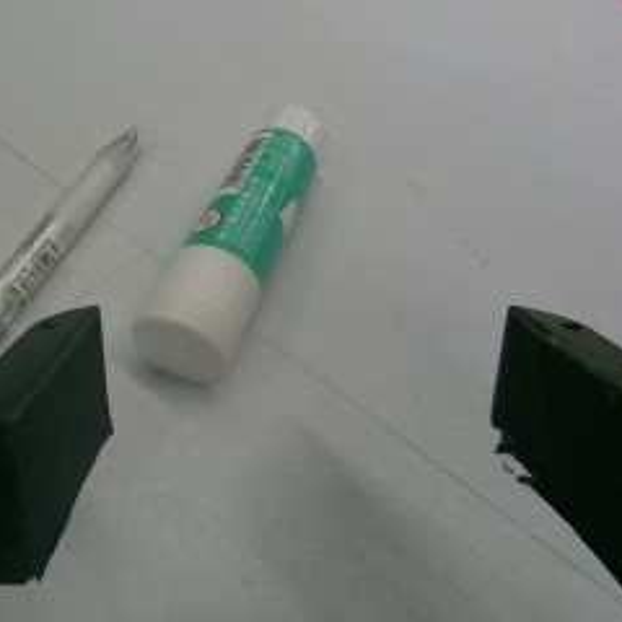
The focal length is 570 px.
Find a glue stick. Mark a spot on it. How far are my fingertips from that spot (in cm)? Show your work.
Where the fingertips would meet: at (294, 343), depth ~ 11.2 cm
Glue stick: at (193, 322), depth ~ 13.4 cm
Ahead = object depth - fingertip depth = 13.4 - 11.2 = 2.2 cm
Right of the fingertips ~ -2.2 cm
Down from the fingertips ~ -0.4 cm
Distance = sqrt(ahead**2 + right**2 + down**2) = sqrt(2.2**2 + (-2.2)**2 + (-0.4)**2) = 3.1 cm
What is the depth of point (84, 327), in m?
0.087
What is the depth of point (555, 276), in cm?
18.0
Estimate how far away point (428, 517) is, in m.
0.132
